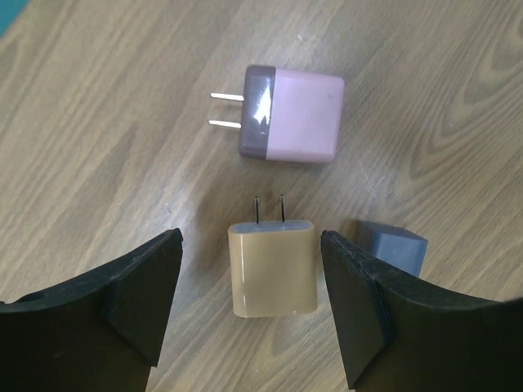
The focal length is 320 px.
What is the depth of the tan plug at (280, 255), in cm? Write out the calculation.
Real size ≈ 4.0 cm
Edges: (230, 258), (315, 254)
Size in pixels = √((315 - 230)² + (258 - 254)²) = 85 px
Depth = focal length × real size / size in pixels = 320 × 4.0 / 85 = 15.1 cm
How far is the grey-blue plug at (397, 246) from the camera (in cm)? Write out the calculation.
Real size ≈ 4.0 cm
Edges: (352, 225), (423, 259)
Size in pixels = √((423 - 352)² + (259 - 225)²) = 79 px
Depth = focal length × real size / size in pixels = 320 × 4.0 / 79 = 16.2 cm
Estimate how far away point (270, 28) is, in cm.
16.1
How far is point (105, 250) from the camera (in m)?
0.178
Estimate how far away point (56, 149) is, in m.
0.170
